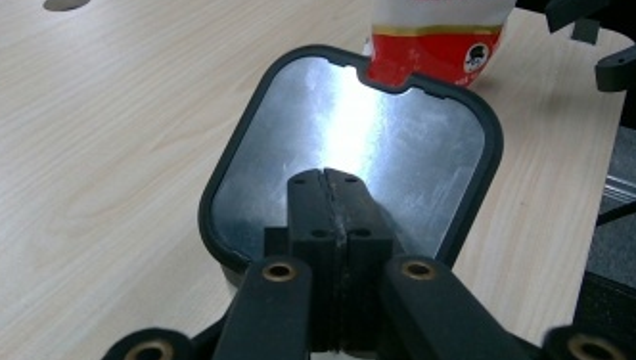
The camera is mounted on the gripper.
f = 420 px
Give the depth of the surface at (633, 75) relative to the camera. Somewhere near 24.9 centimeters.
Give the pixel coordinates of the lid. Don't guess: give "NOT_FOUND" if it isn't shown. (382, 121)
